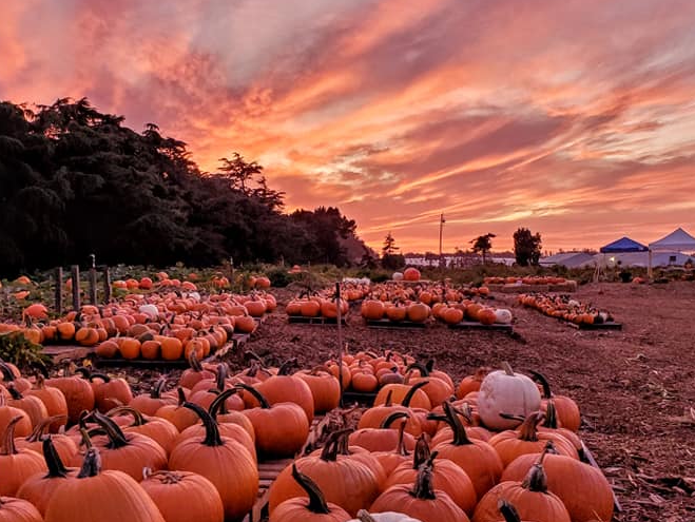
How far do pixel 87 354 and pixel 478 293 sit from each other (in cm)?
1145

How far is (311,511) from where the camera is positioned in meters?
1.84

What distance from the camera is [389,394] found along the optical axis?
3.48 m

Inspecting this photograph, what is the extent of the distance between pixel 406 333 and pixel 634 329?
543cm

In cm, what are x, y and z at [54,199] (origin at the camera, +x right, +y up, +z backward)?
(-1149, 236, -2304)

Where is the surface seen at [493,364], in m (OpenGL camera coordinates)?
(1.90, -1.36, -7.55)

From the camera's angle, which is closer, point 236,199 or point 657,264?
point 236,199

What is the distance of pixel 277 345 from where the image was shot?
7.91 meters

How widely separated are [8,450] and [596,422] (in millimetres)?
4372

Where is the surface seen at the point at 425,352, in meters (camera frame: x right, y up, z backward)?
(1.09, -1.29, -8.07)

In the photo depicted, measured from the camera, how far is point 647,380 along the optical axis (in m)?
6.73

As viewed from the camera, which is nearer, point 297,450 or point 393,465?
point 393,465

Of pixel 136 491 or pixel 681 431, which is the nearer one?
pixel 136 491

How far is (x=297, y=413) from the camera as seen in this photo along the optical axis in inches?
127

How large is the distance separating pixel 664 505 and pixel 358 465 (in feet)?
6.35

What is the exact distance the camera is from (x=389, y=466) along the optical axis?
237cm

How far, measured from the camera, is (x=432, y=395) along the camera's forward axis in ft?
12.5

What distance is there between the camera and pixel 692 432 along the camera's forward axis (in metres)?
4.53

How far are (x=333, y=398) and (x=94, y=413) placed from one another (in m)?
2.23

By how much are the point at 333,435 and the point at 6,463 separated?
1248 millimetres

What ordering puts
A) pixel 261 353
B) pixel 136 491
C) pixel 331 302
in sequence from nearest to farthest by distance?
1. pixel 136 491
2. pixel 261 353
3. pixel 331 302

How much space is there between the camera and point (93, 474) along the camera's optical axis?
174 cm

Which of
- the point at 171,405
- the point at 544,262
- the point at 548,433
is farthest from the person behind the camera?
the point at 544,262
